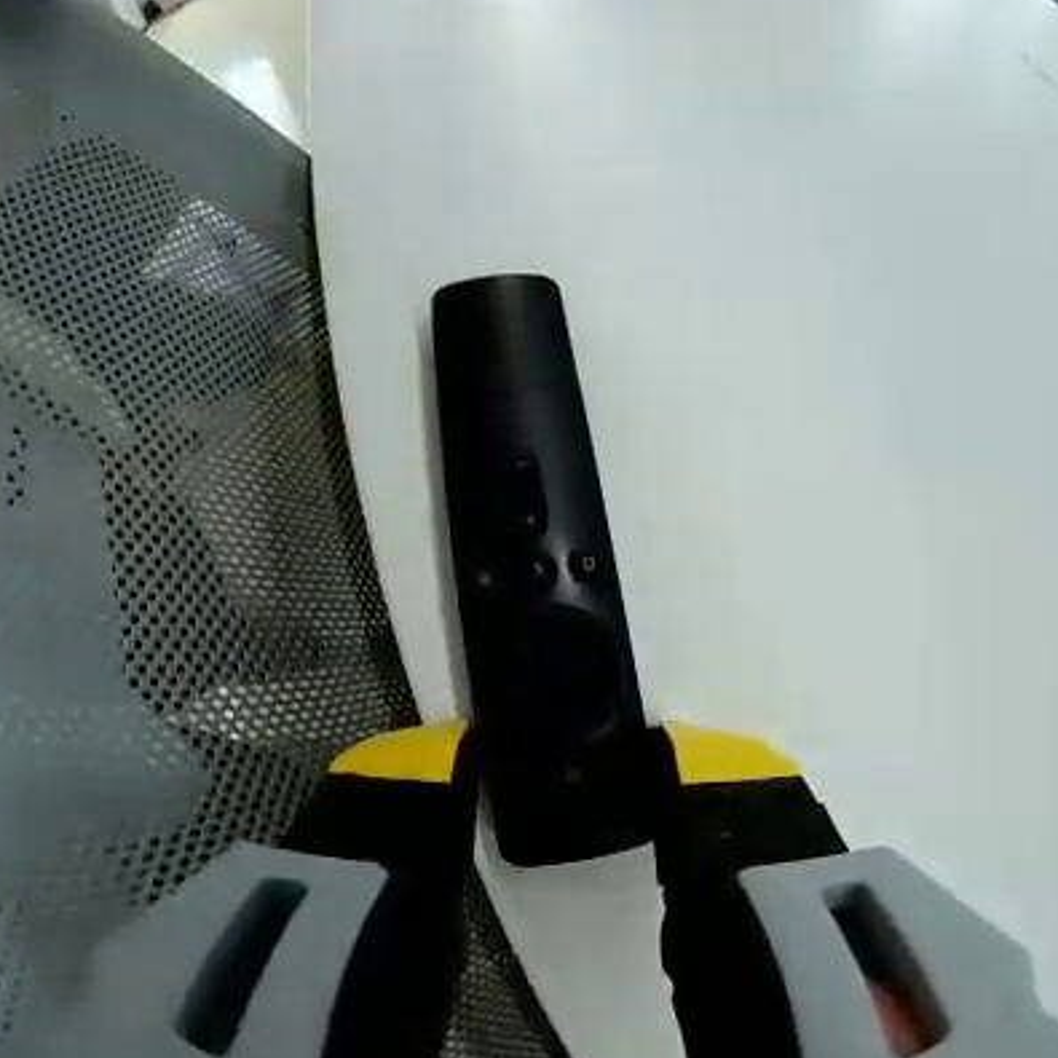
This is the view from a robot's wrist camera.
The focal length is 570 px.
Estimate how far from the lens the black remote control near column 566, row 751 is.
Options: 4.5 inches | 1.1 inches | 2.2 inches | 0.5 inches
4.5 inches

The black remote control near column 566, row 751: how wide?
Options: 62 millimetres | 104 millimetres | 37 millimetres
37 millimetres

